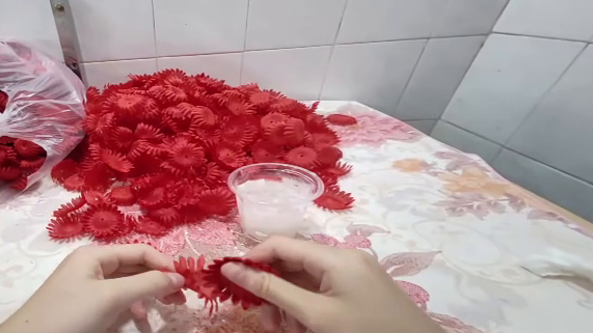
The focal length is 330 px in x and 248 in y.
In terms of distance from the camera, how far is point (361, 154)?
1.614 feet

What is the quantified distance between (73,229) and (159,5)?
46.7 centimetres

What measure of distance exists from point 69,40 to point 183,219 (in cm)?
44.9

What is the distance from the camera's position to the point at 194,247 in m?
0.283

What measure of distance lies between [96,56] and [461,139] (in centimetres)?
68.3

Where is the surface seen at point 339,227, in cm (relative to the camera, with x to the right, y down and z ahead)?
(3.4, 7.1, 34.3)

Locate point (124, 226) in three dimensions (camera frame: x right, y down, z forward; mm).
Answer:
(-146, 77, 276)

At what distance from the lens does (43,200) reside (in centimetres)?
28.9

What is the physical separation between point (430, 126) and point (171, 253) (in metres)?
0.696

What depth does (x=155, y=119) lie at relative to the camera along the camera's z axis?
35.5 cm

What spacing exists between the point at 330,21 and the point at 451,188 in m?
0.385

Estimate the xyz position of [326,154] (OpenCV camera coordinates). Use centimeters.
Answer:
(3.1, -1.8, 43.2)

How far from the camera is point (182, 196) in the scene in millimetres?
306

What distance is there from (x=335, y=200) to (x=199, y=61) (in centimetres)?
38.7

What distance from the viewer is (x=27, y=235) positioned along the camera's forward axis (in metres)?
0.242

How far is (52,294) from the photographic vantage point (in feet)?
0.456

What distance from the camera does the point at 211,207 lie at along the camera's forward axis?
31.5cm

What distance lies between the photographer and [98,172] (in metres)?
0.321
